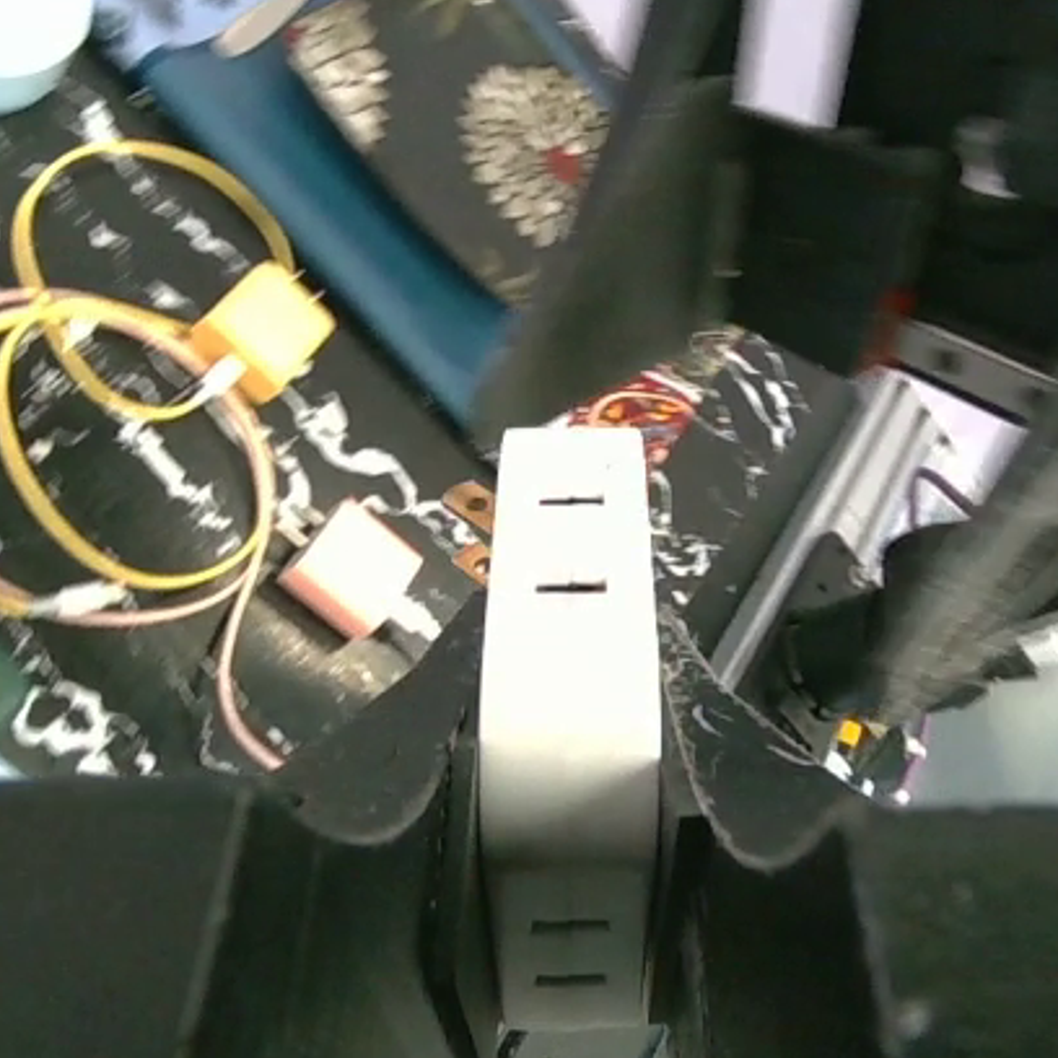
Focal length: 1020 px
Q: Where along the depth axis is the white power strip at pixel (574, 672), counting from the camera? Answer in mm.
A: About 94 mm
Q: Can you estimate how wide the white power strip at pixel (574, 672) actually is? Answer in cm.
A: About 1.6 cm
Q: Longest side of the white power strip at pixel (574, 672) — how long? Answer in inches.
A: About 2.5 in
